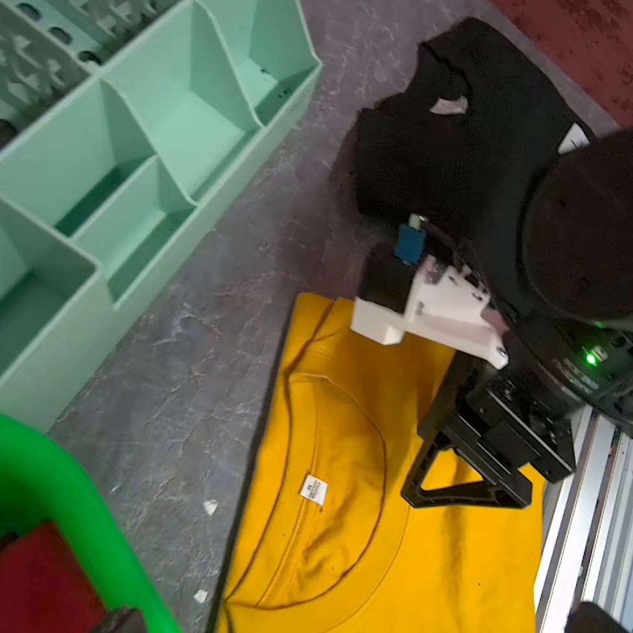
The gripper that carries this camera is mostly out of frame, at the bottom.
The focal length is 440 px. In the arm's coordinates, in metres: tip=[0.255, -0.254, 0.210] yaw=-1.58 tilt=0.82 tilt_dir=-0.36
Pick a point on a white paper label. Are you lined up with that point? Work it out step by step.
White paper label: at (312, 488)
Going straight down, the gripper lands at: (246, 555)
Gap right in the picture ≈ 0.041 m
Gap up in the picture ≈ 0.038 m
Picture right, in the arm's axes = (cos(yaw), sin(yaw)) = (cos(-1.58), sin(-1.58)) = (-0.009, -1.000)
Picture up, in the arm's axes = (-sin(yaw), cos(yaw)) = (1.000, -0.009)
Move = gap right * picture right + gap up * picture up = 0.041 * (-0.009, -1.000) + 0.038 * (1.000, -0.009) = (0.038, -0.041) m
Goal = tip + move = (0.255, -0.254) + (0.038, -0.041) = (0.293, -0.295) m
Length of the move = sqrt(0.038^2 + (-0.041)^2) = 0.056 m
Lined up (within 0.02 m)? 0.056 >= 0.02, so no
